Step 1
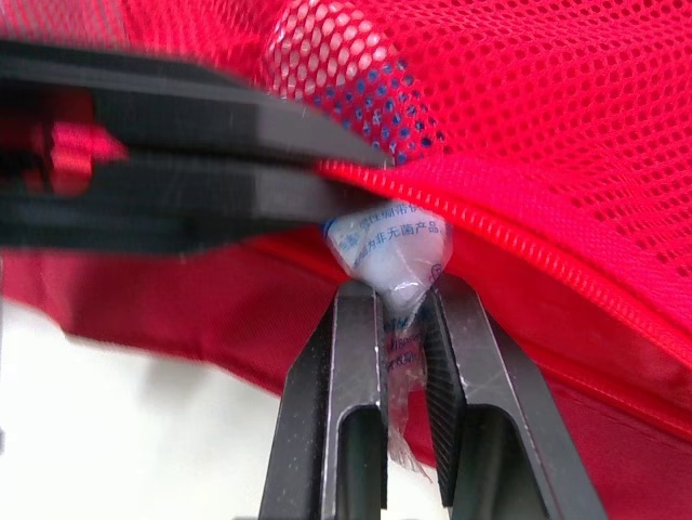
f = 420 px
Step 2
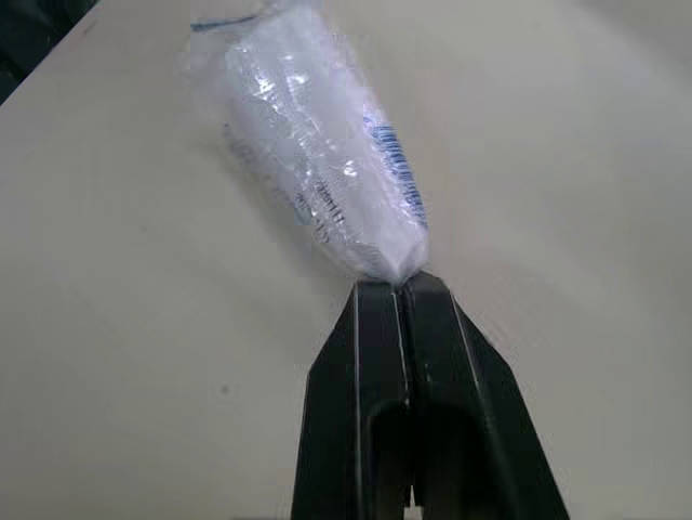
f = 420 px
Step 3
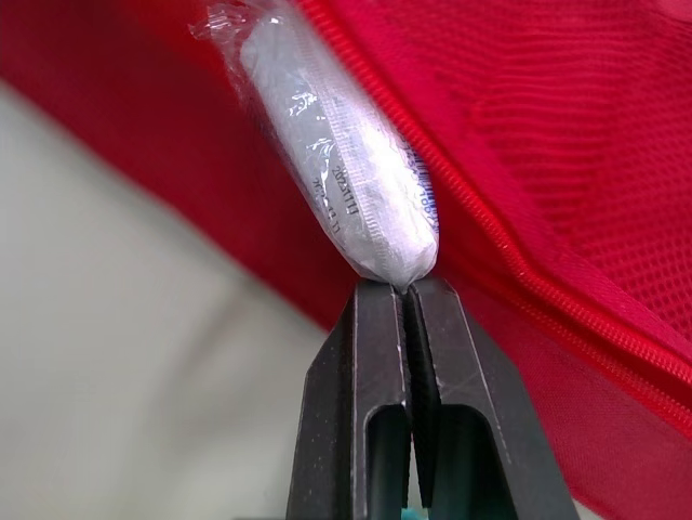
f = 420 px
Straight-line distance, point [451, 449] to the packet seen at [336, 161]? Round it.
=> 5 cm
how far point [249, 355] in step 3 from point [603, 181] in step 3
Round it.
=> 10 cm
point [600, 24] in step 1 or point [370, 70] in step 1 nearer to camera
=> point [370, 70] in step 1
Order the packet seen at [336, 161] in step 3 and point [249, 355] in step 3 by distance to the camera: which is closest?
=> the packet seen at [336, 161] in step 3
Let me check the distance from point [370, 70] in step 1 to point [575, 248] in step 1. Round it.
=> 5 cm
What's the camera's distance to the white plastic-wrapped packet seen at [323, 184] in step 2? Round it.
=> 10 cm
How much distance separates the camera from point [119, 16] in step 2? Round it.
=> 12 cm
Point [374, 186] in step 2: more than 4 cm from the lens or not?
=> yes
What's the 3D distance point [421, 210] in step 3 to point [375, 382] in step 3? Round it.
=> 4 cm
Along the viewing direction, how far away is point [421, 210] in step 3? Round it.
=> 8 cm
